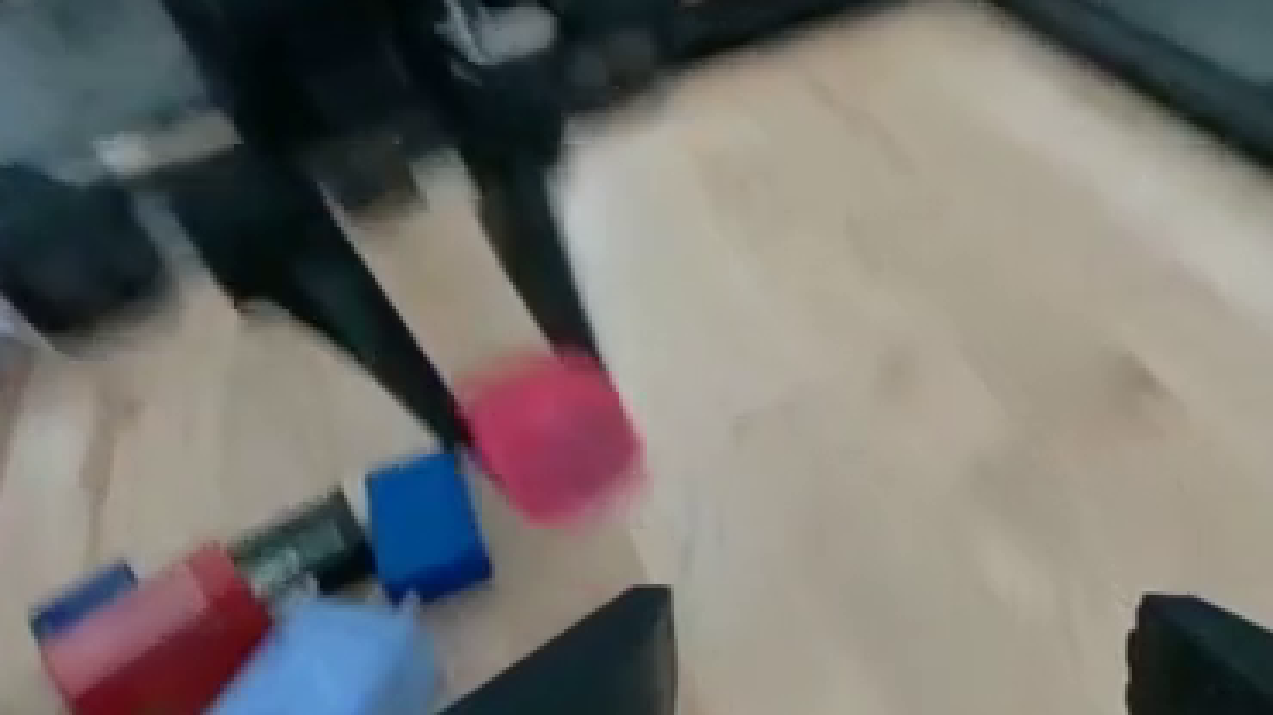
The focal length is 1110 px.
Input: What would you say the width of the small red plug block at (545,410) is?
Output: Maybe 3 centimetres.
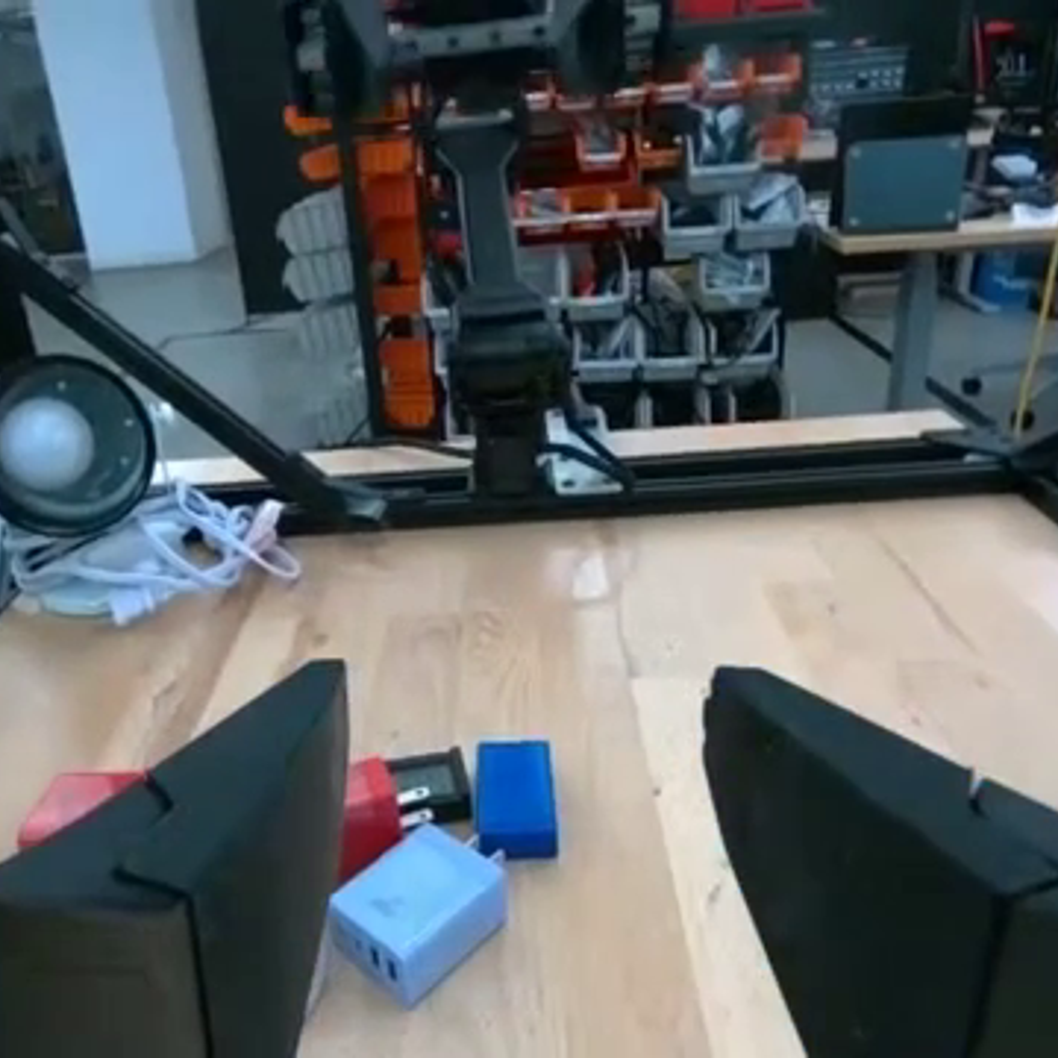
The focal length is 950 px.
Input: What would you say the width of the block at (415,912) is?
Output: Maybe 6 centimetres.
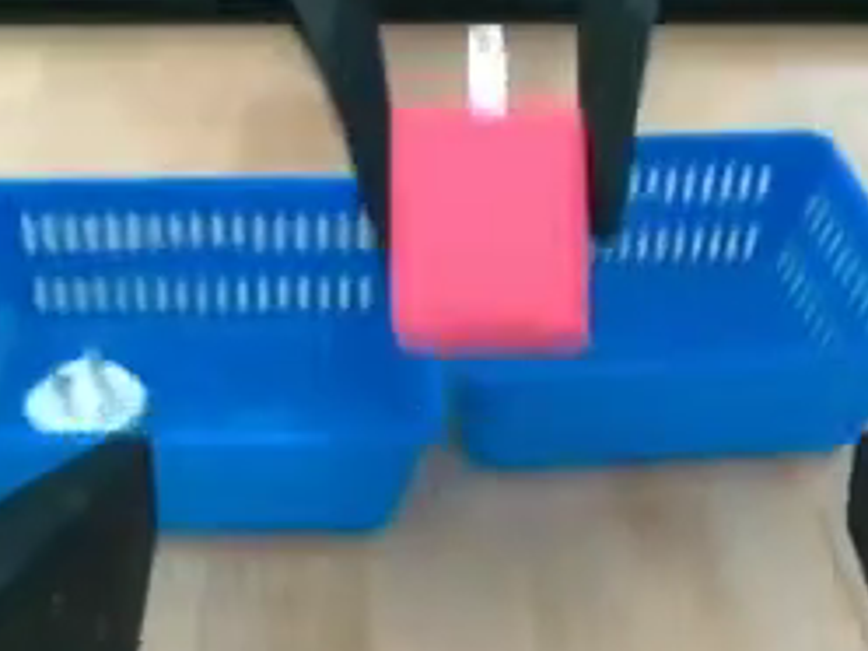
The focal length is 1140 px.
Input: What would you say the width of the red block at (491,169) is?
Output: Maybe 3 centimetres.
